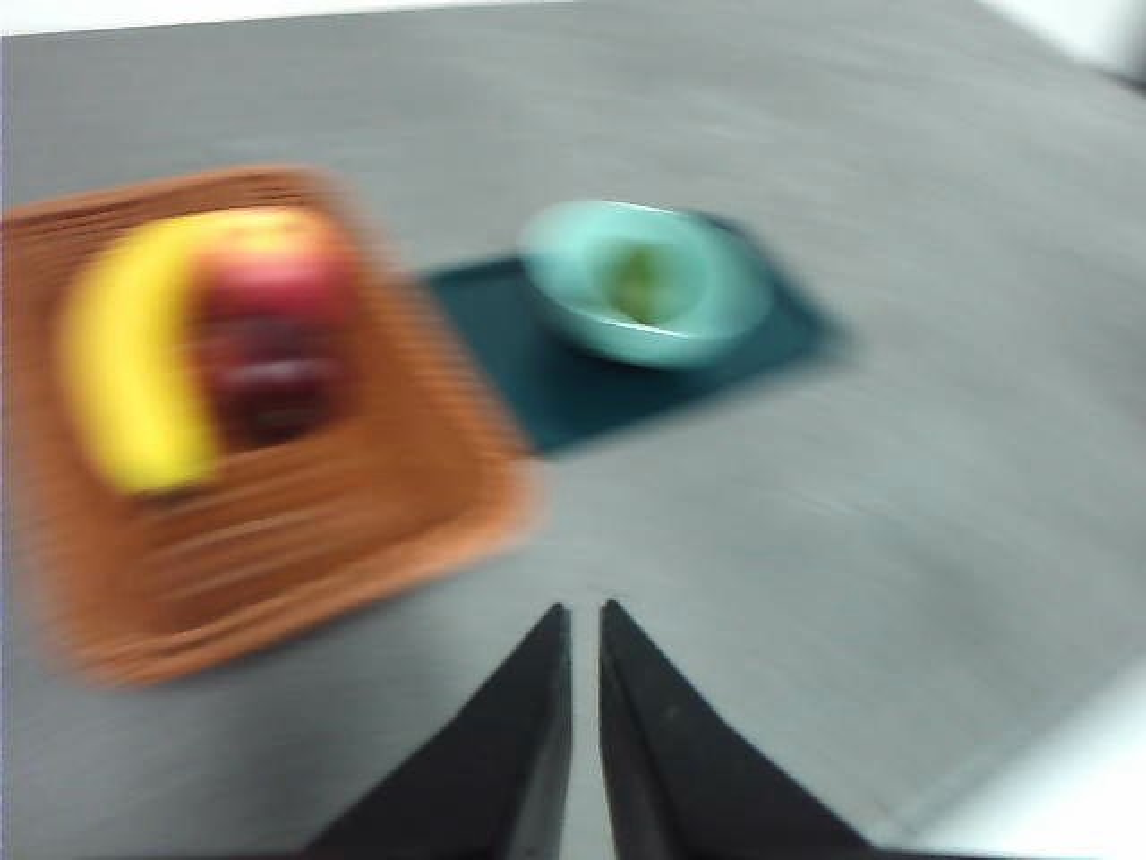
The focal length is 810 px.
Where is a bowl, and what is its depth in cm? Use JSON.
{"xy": [650, 287], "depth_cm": 49.5}
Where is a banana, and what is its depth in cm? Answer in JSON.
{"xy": [136, 404], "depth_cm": 37.6}
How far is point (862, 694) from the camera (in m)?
0.393
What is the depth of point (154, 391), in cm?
38.2
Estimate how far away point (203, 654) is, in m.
0.306
